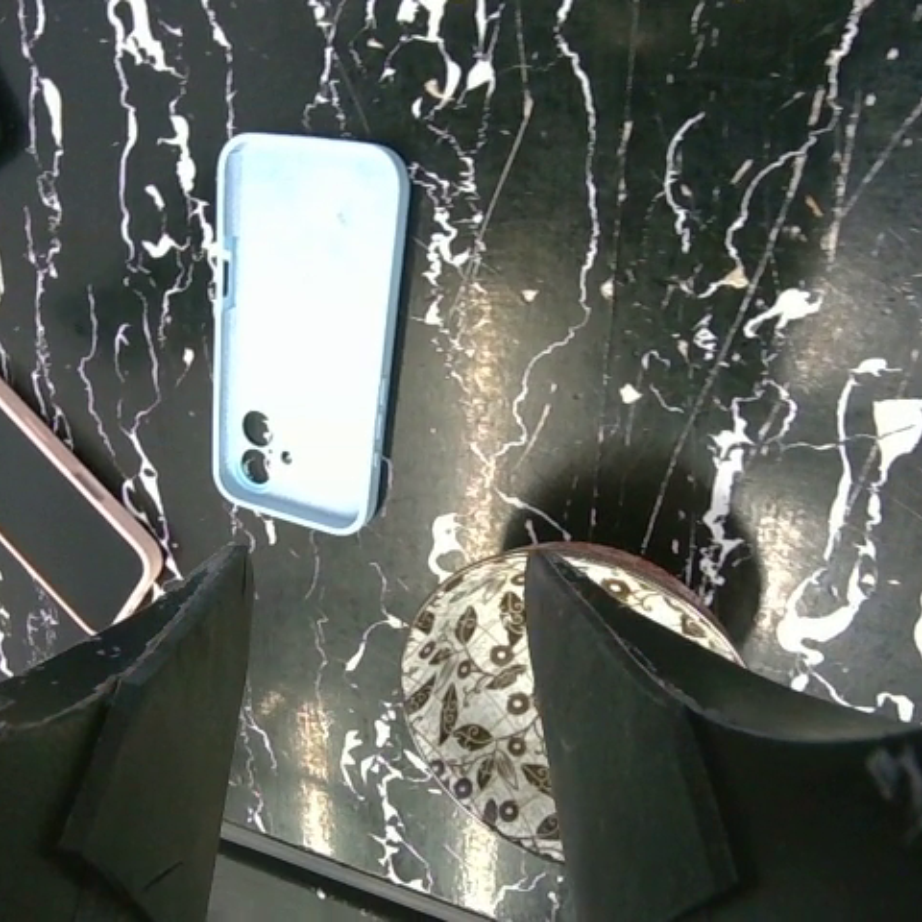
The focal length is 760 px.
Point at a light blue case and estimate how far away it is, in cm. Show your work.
Position in the image: (310, 235)
Opposite edges: (285, 519), (317, 138)
Apparent size = sqrt((317 - 285)^2 + (519 - 138)^2) = 382 px
True size: about 15.3 cm
Depth = focal length * true size / apparent size = 760 * 15.3 / 382 = 30.4 cm
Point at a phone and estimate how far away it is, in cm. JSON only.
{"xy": [54, 517], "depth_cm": 38.4}
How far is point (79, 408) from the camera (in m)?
0.370
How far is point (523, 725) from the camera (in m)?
0.289
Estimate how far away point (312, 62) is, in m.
0.271
